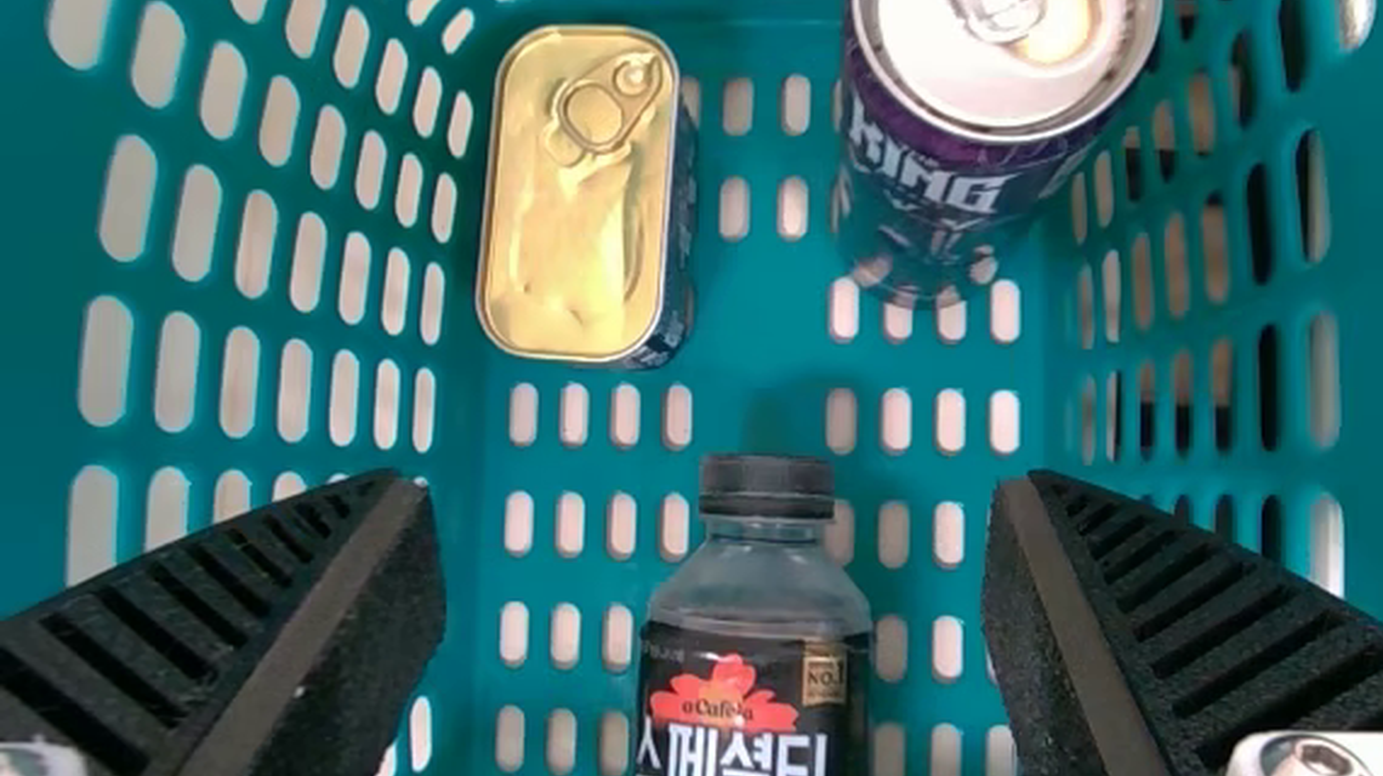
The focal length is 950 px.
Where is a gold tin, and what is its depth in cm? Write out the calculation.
Location: (590, 195)
Endpoints: (580, 363), (596, 26)
Apparent size = √((596 - 580)² + (363 - 26)²) = 337 px
True size ≈ 10.2 cm
Distance from the camera = focal length × true size / apparent size = 950 × 10.2 / 337 = 28.8 cm
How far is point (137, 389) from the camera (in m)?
0.19
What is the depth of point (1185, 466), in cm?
22.2
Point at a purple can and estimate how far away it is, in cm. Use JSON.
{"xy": [1000, 27], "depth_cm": 16.8}
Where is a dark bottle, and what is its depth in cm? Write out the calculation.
Location: (753, 735)
Endpoints: (639, 729), (865, 738)
Apparent size = √((865 - 639)² + (738 - 729)²) = 226 px
True size ≈ 6.0 cm
Distance from the camera = focal length × true size / apparent size = 950 × 6.0 / 226 = 25.2 cm
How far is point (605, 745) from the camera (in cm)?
31.6
